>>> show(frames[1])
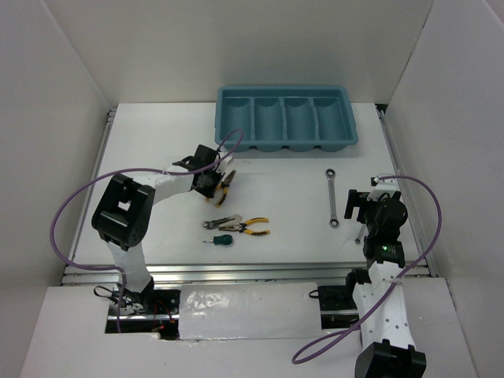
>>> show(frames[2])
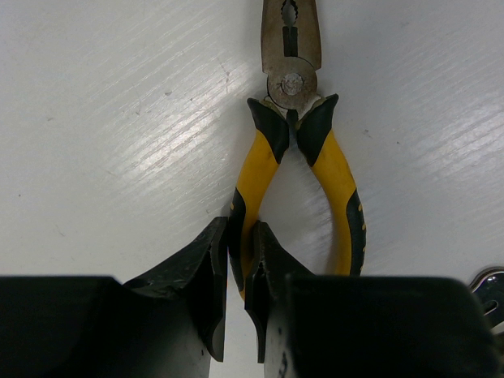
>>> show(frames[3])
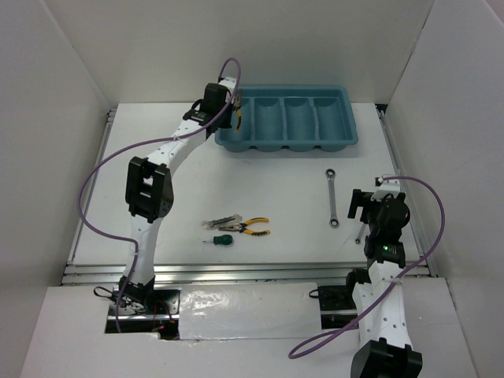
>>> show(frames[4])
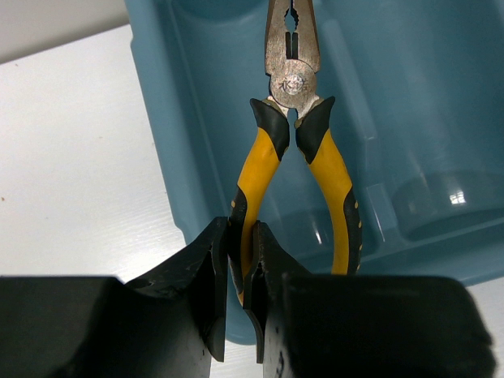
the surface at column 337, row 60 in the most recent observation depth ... 222 mm
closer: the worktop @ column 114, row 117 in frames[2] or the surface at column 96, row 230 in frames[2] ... the worktop @ column 114, row 117 in frames[2]
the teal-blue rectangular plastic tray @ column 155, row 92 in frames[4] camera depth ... 210 mm
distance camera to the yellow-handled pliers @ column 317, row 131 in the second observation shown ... 122 mm
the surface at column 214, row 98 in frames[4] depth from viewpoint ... 285 mm
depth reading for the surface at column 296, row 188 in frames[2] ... 144 mm
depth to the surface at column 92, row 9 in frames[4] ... 299 mm
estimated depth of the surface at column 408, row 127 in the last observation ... 274 mm
